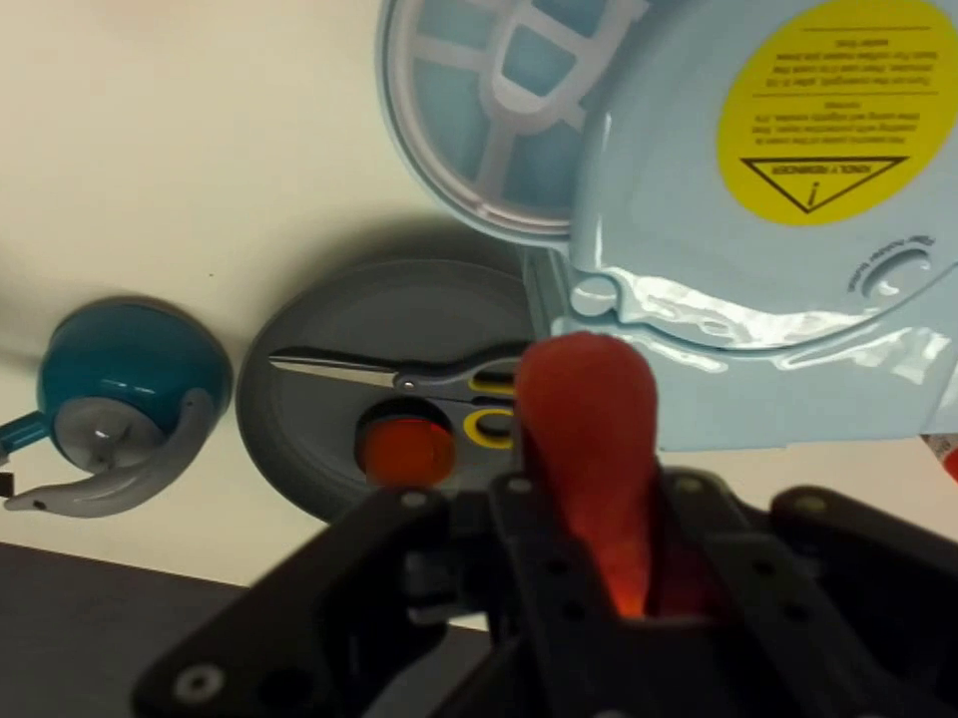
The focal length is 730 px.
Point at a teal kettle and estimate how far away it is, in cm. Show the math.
Pixel: (131, 349)
Edges: (45, 511), (181, 311)
Size in pixels = sqrt((181 - 45)**2 + (511 - 311)**2) = 242 px
Physical size ~ 14.8 cm
Depth = focal length * physical size / size in pixels = 730 * 14.8 / 242 = 44.6 cm
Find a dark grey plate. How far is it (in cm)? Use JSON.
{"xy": [304, 329], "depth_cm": 48.5}
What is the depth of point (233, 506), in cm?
61.3
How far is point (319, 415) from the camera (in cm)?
53.4
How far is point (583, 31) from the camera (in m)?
0.239
